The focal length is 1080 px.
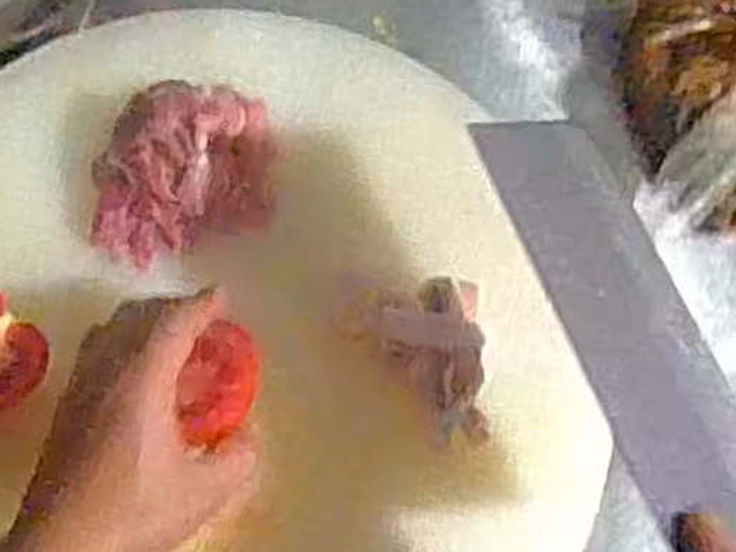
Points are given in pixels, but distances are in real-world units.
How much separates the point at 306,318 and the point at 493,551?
147mm

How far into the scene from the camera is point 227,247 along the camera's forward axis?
1.964ft

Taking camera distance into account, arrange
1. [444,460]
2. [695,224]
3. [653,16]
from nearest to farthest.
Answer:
[444,460]
[695,224]
[653,16]

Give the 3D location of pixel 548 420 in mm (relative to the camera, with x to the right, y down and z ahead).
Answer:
(89, 72, 583)

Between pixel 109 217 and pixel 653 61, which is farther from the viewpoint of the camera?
pixel 653 61

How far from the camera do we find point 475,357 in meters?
0.573

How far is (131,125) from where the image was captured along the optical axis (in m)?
0.581

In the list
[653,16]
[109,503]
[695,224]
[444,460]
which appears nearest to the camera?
[109,503]

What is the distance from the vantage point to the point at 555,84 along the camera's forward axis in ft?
2.492

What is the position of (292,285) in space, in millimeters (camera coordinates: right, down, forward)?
(-42, 5, 597)

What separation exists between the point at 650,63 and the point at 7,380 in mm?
450

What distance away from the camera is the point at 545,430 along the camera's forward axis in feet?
1.905

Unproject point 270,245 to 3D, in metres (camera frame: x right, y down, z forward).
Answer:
(-0.054, -0.017, 0.599)

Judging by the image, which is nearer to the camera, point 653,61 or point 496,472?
point 496,472

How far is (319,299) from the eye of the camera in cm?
59.3

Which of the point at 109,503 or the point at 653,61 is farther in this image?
the point at 653,61

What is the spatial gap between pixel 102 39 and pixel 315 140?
152 millimetres

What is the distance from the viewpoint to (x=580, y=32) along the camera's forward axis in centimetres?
76.3

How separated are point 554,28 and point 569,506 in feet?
1.156

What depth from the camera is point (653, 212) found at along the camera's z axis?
2.226ft

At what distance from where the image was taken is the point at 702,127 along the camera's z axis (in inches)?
26.43

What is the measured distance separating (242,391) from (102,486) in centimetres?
8.6

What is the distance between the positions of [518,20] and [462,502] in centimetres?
36.7
